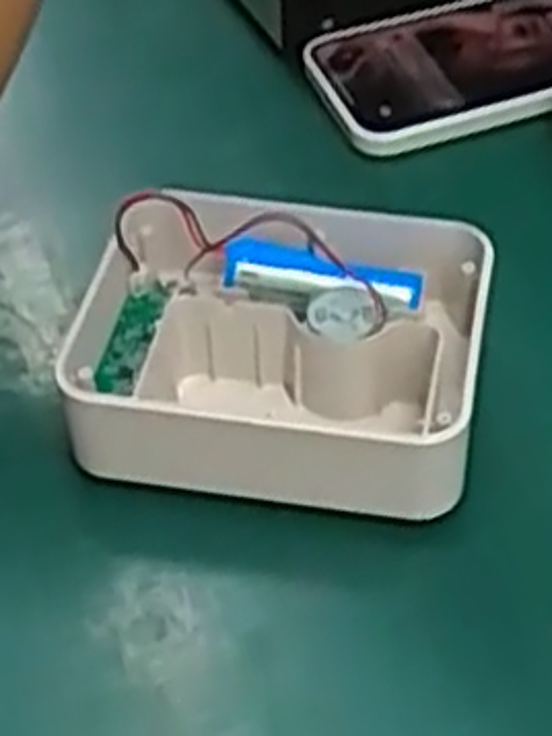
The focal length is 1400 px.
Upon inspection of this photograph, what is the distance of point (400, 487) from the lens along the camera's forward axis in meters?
0.421

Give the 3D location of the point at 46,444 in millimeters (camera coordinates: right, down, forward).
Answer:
(-77, 25, 479)

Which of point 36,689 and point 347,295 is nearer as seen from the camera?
point 36,689

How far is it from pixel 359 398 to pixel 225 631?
86 mm

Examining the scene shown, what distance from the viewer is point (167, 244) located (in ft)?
1.590

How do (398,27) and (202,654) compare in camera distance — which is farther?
(398,27)

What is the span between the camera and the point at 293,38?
58.7cm

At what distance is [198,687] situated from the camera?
0.406m

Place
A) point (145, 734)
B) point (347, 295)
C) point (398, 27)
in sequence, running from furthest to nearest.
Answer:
point (398, 27)
point (347, 295)
point (145, 734)

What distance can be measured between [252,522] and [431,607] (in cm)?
6.2

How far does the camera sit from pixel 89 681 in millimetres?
409

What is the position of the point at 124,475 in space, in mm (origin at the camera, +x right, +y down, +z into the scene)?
(-47, 33, 442)

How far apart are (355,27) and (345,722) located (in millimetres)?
316

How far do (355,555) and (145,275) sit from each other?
12.4cm

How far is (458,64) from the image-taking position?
1.908 feet

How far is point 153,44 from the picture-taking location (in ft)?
2.098

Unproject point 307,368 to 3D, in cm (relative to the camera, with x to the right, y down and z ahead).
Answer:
(1.0, 0.0, 44.6)

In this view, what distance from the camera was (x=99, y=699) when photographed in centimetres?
40.5

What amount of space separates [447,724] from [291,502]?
80 millimetres

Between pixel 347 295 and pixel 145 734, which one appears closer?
pixel 145 734

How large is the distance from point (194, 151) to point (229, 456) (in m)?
0.283

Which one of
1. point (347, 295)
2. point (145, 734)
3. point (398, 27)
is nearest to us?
point (145, 734)

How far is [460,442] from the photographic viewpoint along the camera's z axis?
0.410 meters
